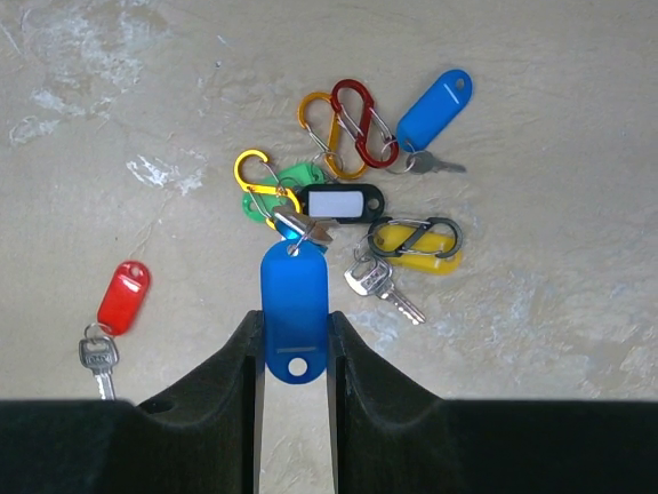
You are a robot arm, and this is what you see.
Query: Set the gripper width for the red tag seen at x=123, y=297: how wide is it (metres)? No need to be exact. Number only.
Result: 0.02
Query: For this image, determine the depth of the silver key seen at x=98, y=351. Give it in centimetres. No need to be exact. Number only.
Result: 28
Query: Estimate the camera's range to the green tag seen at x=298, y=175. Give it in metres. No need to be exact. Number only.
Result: 0.25
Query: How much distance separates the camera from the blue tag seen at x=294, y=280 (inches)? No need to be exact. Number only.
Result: 6
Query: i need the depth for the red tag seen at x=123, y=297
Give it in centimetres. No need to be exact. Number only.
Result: 27
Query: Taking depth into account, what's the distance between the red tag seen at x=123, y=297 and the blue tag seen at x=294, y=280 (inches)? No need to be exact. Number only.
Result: 6
